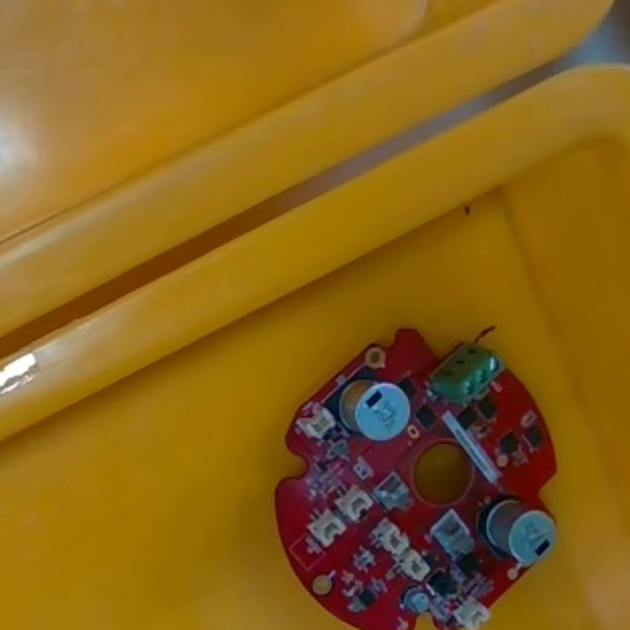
Planning a pinch grasp: is the circuit board @ 358,526 narrower than the 20 centimetres finger gap? Answer yes or no.
=> yes
